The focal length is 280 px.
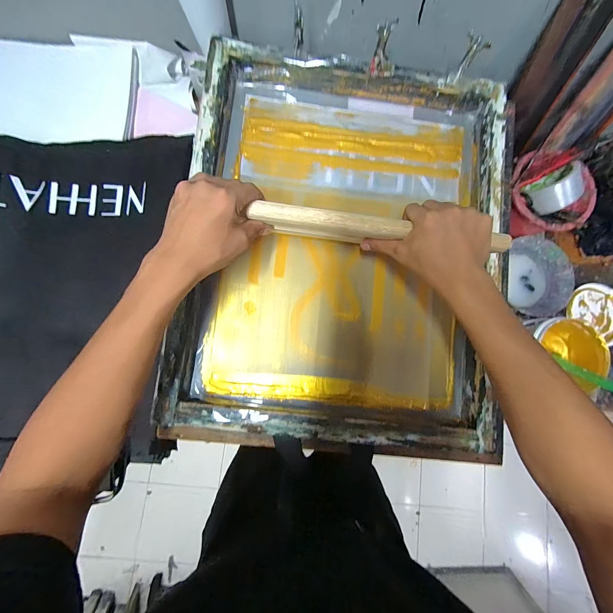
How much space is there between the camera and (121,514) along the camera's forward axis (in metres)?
1.189

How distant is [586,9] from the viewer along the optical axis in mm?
417

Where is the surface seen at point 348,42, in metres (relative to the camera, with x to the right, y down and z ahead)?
(0.079, -0.489, 0.532)

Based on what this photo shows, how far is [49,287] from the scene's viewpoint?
50.3cm

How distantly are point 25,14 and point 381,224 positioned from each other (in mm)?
968

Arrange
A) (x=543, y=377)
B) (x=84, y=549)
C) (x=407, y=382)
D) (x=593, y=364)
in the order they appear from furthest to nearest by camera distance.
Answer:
(x=84, y=549) → (x=593, y=364) → (x=407, y=382) → (x=543, y=377)

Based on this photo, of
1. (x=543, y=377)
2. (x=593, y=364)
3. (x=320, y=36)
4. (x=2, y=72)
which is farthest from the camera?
(x=2, y=72)

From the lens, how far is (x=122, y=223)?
533 millimetres

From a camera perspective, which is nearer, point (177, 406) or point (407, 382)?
point (177, 406)

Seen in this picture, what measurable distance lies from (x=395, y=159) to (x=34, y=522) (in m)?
0.587

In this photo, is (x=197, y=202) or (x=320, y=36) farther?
(x=320, y=36)

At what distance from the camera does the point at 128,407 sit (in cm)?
27.2

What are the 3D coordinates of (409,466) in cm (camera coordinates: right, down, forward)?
(48.9, 75.5, 129.8)

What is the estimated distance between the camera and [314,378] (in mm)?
409

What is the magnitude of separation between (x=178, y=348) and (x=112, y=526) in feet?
4.437

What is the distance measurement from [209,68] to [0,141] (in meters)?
0.411

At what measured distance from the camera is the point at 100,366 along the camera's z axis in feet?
0.828

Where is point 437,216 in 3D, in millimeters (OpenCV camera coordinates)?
(140, -96, 298)

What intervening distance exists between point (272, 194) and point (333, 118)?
16.2cm

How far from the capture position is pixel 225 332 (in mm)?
411

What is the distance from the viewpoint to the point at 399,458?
130.6cm

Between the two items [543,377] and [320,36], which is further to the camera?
[320,36]

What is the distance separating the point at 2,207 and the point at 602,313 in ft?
3.910
